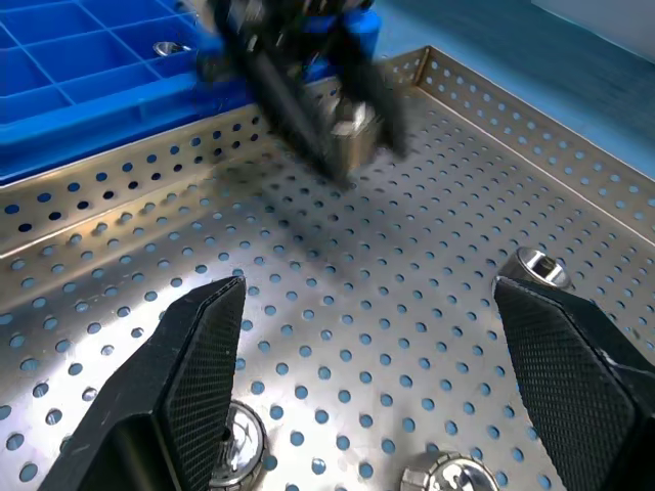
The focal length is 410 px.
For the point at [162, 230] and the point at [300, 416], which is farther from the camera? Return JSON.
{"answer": "point at [162, 230]"}
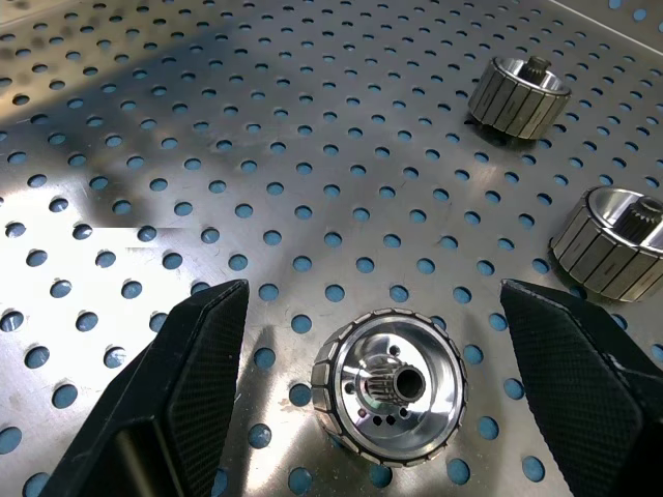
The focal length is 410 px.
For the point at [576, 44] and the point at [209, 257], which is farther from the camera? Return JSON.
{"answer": "point at [576, 44]"}
